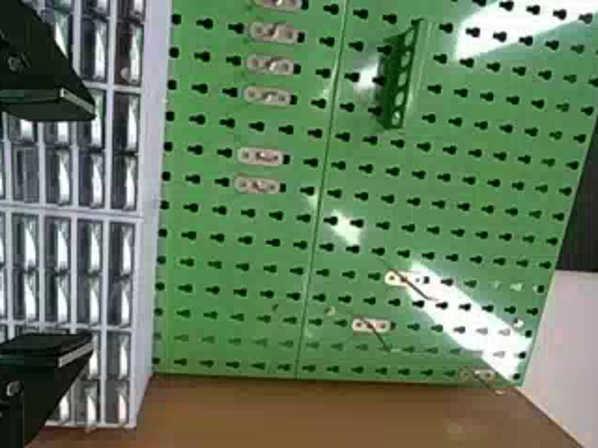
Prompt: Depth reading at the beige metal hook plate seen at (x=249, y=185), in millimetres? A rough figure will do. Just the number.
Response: 775

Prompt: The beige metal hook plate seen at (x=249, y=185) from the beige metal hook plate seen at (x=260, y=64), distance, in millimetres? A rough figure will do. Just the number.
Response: 222

